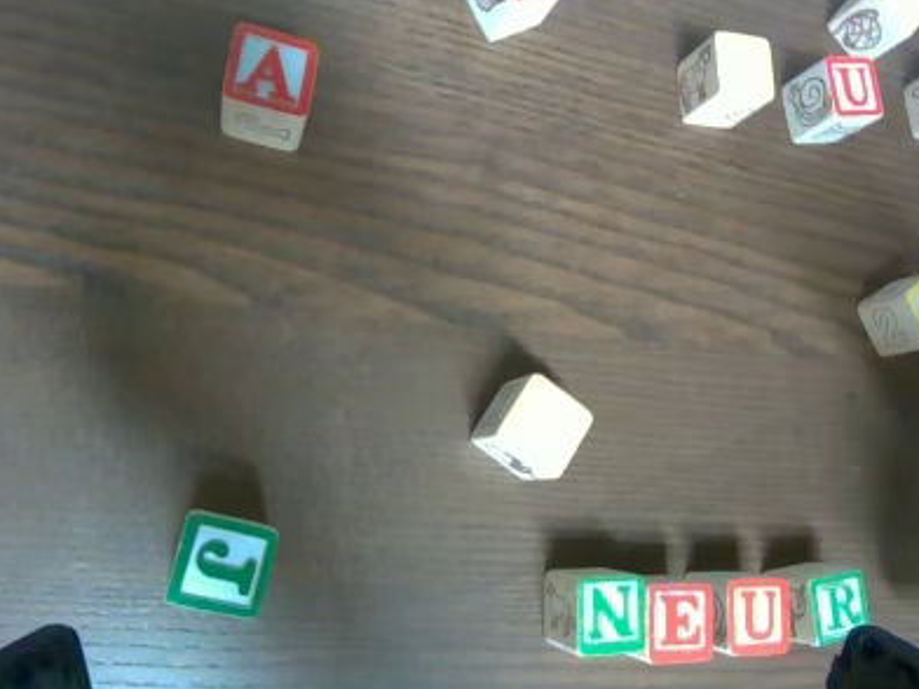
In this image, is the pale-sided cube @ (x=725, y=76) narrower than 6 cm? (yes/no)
Yes.
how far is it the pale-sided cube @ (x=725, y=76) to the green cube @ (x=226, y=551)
28.7 cm.
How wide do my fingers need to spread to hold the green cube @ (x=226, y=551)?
2.9 cm.
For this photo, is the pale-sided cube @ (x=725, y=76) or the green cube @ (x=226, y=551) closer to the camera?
The green cube.
